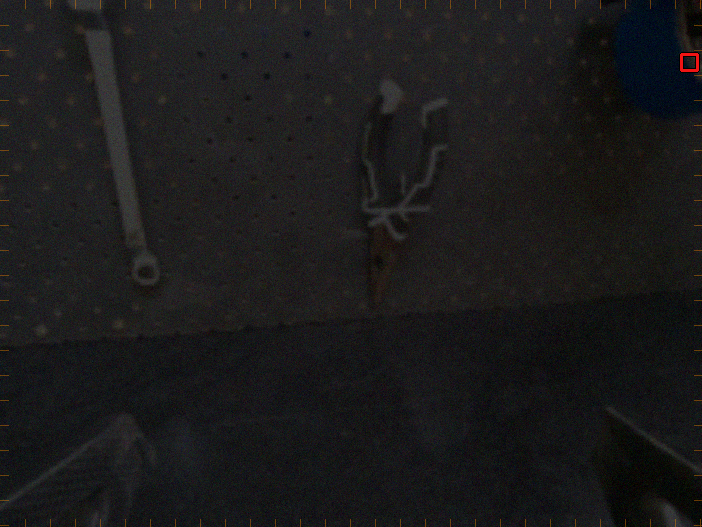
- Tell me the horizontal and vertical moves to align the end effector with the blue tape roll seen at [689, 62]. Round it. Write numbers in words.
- Eighteen centimetres to the right, six centimetres up.
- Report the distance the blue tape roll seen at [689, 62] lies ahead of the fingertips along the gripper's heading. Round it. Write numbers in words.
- Twenty-four centimetres.
